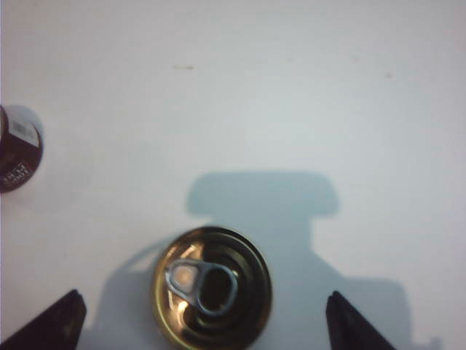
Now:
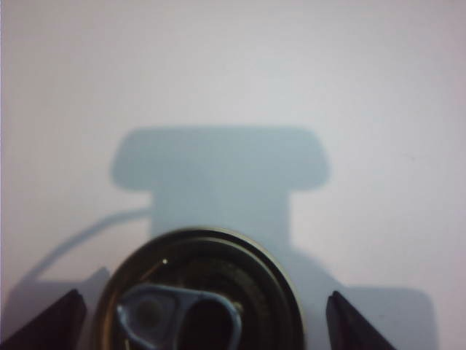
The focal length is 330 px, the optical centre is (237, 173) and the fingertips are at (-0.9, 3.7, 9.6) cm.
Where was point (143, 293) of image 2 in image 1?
[181, 263]
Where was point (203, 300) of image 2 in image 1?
[214, 268]
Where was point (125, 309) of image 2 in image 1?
[170, 272]
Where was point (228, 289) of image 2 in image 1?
[230, 264]
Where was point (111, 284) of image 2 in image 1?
[163, 256]
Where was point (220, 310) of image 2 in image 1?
[224, 275]
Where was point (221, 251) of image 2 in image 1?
[225, 240]
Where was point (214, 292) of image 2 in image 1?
[221, 264]
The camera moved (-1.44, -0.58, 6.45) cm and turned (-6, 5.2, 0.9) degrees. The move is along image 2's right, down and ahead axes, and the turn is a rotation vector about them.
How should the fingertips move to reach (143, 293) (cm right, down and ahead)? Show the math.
Same point in image 1: (181, 263)
Lens distortion: small
Corrected for the turn = (181, 263) rotated by (6, -5.2, -0.9) degrees = (152, 229)
Disparity in y = 229 - 293 = -64 px
Pixels from centre = 229 - 173 = 56 px
Depth = (focal length * move down - pixels from centre * move ahead) / disparity = (330 * (-0.58) - 56 * 6.45) / (-64) = (-191.4 - 361.2) / (-64) = -552.6 / (-64) = 8.6 cm
Right of the camera = (x - centre x) * depth / focal length = (143 - 237) * 8.6 / 330 = -2.4 cm
Down from the camera = (y - centre y) * depth / focal length = (293 - 173) * 8.6 / 330 = 3.1 cm
Offset = (right, down, depth) - fingertips = (-2.4, 3.1, 8.6) - (-0.9, 3.7, 9.6) = (-1.5, -0.6, -1.0) cm
Is that point where the fingertips would close? maybe
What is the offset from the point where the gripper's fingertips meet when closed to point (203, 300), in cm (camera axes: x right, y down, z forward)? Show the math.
Same point in image 1: (214, 268)
Lens distortion: small
Corrected for the turn = (214, 268) rotated by (6, -5.2, -0.9) degrees = (186, 233)
Disparity in y = 233 - 300 = -67 px
Pixels from centre = 233 - 173 = 60 px
Depth = (focal length * move down - pixels from centre * move ahead) / disparity = (330 * (-0.58) - 60 * 6.45) / (-67) = (-191.4 - 387) / (-67) = -578.4 / (-67) = 8.6 cm
Right of the camera = (x - centre x) * depth / focal length = (203 - 237) * 8.6 / 330 = -0.9 cm
Down from the camera = (y - centre y) * depth / focal length = (300 - 173) * 8.6 / 330 = 3.3 cm
Offset = (right, down, depth) - fingertips = (-0.9, 3.3, 8.6) - (-0.9, 3.7, 9.6) = (0.0, -0.4, -1.0) cm
Is that point where the fingertips would close? yes
